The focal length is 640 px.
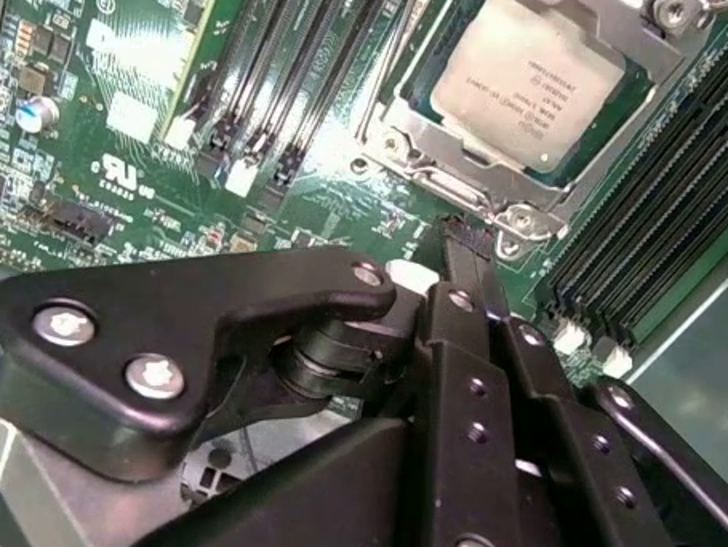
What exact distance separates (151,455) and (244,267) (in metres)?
0.038

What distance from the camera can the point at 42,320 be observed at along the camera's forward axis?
7.2 centimetres

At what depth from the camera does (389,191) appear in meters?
0.201

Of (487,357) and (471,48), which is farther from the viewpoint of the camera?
(471,48)

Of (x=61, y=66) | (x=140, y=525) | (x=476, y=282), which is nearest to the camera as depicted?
(x=140, y=525)

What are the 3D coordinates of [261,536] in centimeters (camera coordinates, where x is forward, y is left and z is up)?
(6.3, 1.0, -2.6)

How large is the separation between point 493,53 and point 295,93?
57 mm

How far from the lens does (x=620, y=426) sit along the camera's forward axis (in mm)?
109

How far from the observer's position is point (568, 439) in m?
0.092

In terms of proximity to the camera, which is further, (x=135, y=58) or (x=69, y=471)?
(x=135, y=58)

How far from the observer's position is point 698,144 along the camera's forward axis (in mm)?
183

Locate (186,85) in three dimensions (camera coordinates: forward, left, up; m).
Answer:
(0.161, 0.044, 0.046)

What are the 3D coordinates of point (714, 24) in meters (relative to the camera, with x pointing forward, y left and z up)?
(0.167, -0.095, 0.067)

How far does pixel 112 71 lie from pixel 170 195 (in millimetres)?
40

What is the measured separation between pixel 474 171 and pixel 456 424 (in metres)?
0.120

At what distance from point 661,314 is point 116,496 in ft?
0.633

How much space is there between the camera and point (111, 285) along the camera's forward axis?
8.3cm

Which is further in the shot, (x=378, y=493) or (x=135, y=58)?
(x=135, y=58)

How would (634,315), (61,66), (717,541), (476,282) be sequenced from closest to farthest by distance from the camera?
(717,541)
(476,282)
(61,66)
(634,315)

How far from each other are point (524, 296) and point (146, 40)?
141 mm

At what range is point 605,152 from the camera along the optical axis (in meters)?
0.187

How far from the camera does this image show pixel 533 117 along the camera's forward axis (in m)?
0.177

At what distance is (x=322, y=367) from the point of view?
0.371 ft
